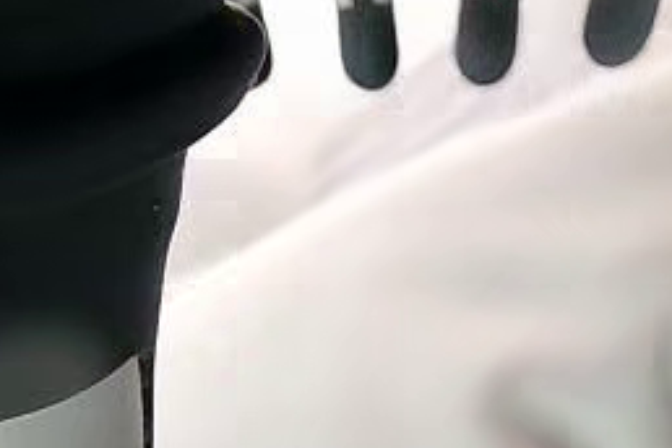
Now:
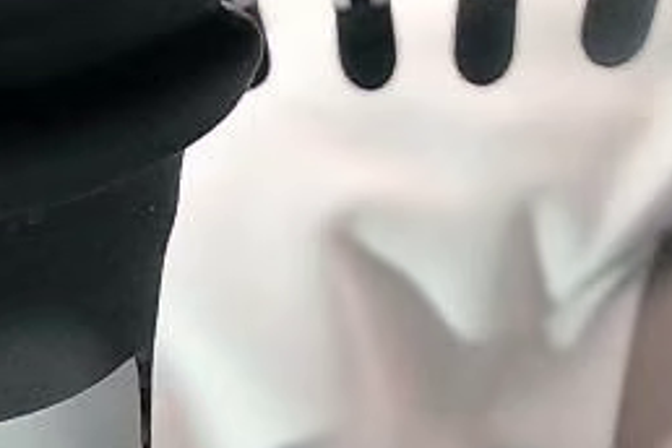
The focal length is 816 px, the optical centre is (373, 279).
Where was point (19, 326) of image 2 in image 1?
on the gripper
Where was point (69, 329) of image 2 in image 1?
on the gripper
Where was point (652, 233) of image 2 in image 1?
out of view
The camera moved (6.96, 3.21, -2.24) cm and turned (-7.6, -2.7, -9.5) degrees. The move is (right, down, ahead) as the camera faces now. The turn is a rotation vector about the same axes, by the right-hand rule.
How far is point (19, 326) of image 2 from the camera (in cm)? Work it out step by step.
In image 1: it moves with the camera, so can't triangulate
Depth by eye ≈ 6.6 cm
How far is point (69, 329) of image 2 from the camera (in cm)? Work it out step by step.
In image 1: it moves with the camera, so can't triangulate
Depth by eye ≈ 6.9 cm
